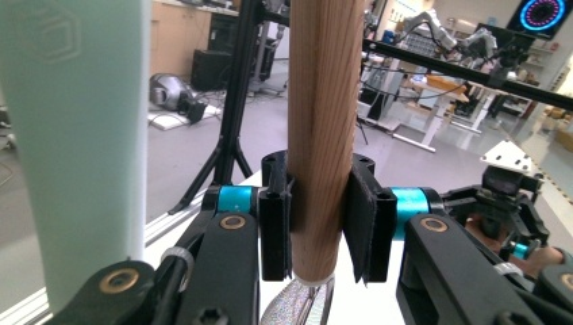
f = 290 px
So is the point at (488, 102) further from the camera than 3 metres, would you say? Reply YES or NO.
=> YES
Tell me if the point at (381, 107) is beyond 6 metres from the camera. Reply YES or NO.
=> NO
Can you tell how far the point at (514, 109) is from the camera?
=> 5.89 metres
